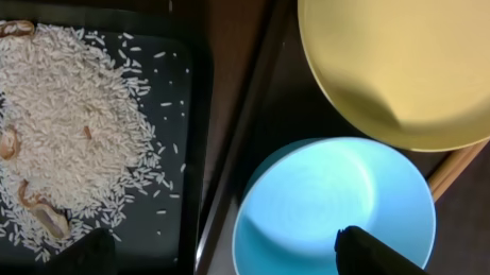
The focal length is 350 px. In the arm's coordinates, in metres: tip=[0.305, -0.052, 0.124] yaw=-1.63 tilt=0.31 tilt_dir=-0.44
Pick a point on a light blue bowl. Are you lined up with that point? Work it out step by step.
Light blue bowl: pixel (335, 183)
Where the gripper would land: (198, 142)
Gap right in the image: about 0.093 m
Gap up in the image: about -0.030 m
Image right, in the arm's axes = (cos(yaw), sin(yaw)) = (cos(-1.63), sin(-1.63)) = (-0.059, -0.998)
Image up, in the arm's axes = (-sin(yaw), cos(yaw)) = (0.998, -0.059)
Move = gap right * image right + gap up * image up = 0.093 * (-0.059, -0.998) + (-0.030) * (0.998, -0.059) = (-0.035, -0.091) m
Target = tip + move = (0.305, -0.052) + (-0.035, -0.091) = (0.270, -0.143) m
Distance to move = sqrt((-0.035)^2 + (-0.091)^2) = 0.097 m
Lined up (within 0.02 m)? 0.097 >= 0.02, so no
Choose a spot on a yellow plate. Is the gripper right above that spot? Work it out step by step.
Yellow plate: pixel (429, 12)
Where the gripper would land: (198, 142)
Gap right in the image: about 0.147 m
Gap up in the image: about 0.084 m
Image right, in the arm's axes = (cos(yaw), sin(yaw)) = (cos(-1.63), sin(-1.63)) = (-0.059, -0.998)
Image up, in the arm's axes = (-sin(yaw), cos(yaw)) = (0.998, -0.059)
Move = gap right * image right + gap up * image up = 0.147 * (-0.059, -0.998) + 0.084 * (0.998, -0.059) = (0.075, -0.152) m
Target = tip + move = (0.305, -0.052) + (0.075, -0.152) = (0.380, -0.204) m
Distance to move = sqrt(0.075^2 + (-0.152)^2) = 0.169 m
Lined up (within 0.02 m)? 0.169 >= 0.02, so no
